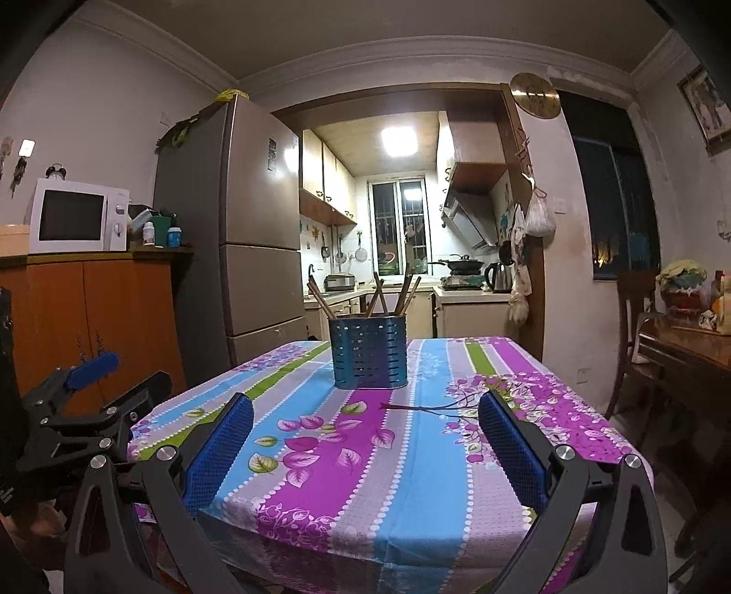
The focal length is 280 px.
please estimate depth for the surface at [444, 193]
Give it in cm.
238.7 cm

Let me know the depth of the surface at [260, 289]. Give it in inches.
44.2 in

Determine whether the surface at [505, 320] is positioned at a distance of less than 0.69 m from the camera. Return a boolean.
False

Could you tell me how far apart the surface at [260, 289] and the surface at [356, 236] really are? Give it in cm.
271.9 cm

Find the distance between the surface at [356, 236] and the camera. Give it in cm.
366.7 cm

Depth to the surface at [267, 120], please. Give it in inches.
42.1 in

